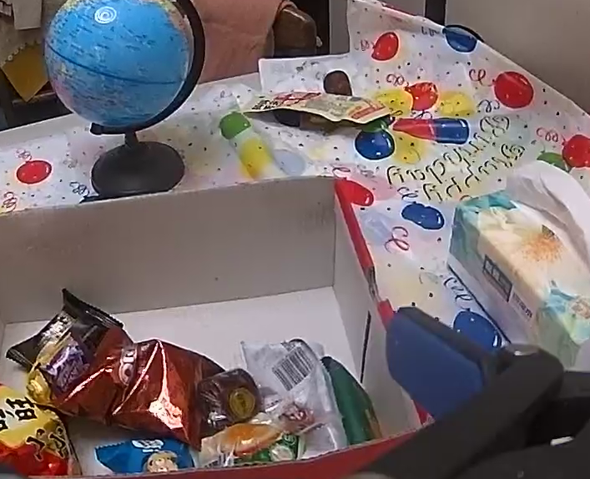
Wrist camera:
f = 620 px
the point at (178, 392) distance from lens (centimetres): 38.2
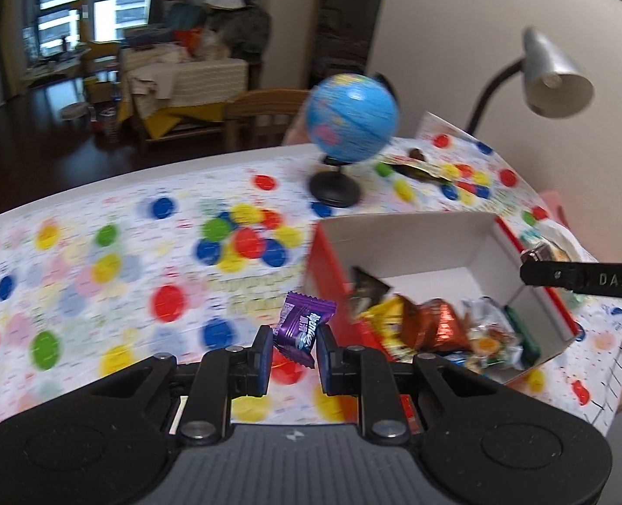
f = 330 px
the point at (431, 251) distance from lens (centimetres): 42.7
